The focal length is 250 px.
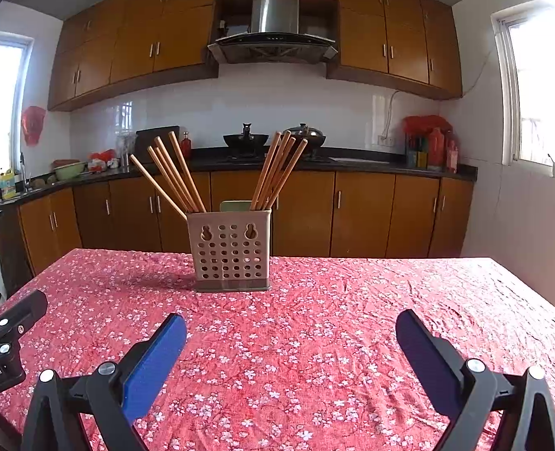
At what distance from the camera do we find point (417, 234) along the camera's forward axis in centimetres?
164.2

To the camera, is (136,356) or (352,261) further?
(352,261)

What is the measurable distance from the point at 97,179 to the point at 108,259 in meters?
1.335

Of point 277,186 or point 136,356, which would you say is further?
point 277,186

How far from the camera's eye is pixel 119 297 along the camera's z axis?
383mm

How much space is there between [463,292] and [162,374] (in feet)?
1.756

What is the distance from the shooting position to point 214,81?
71.39 inches

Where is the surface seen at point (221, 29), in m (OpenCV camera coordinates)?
(-0.482, -1.628, 1.586)

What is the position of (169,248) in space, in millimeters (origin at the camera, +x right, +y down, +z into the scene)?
(-737, 150, 1616)

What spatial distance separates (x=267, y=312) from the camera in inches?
14.67

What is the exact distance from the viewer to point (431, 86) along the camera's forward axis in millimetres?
1501

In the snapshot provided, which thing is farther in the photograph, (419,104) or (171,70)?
(419,104)

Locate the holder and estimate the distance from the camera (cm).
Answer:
[231, 256], 40.5 cm

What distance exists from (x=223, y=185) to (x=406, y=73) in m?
1.579

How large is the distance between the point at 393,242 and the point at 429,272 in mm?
1264

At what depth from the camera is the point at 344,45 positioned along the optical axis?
4.663 ft

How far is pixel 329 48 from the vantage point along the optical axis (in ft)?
4.695

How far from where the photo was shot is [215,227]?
1.257 feet
